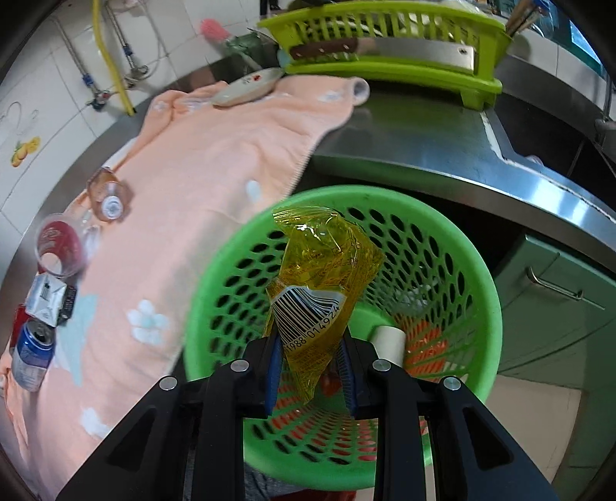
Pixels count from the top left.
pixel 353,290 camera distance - 9.6 centimeters
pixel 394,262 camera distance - 28.0 centimeters
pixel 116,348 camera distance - 15.5 centimeters
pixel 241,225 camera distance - 24.7 centimeters
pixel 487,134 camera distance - 21.4 centimeters
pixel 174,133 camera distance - 41.4 centimeters
